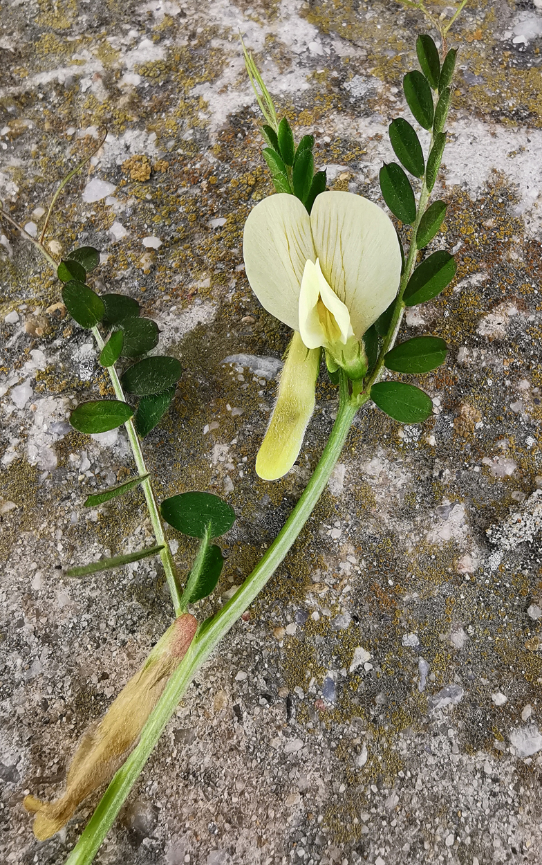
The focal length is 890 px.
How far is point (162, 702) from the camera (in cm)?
9.4
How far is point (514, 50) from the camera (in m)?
0.131
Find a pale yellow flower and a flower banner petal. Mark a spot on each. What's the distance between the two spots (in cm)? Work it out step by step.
Pale yellow flower: pixel (318, 296), depth ≈ 8.9 cm
Flower banner petal: pixel (357, 255), depth ≈ 8.9 cm
Offset in the image plane ≈ 0.6 cm
Depth offset = 8.9 - 8.9 = 0.0 cm
Straight-line distance = √(offset in the image plane² + depth offset²) = √(0.6² + 0.0²) = 0.6 cm
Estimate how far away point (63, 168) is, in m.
0.128
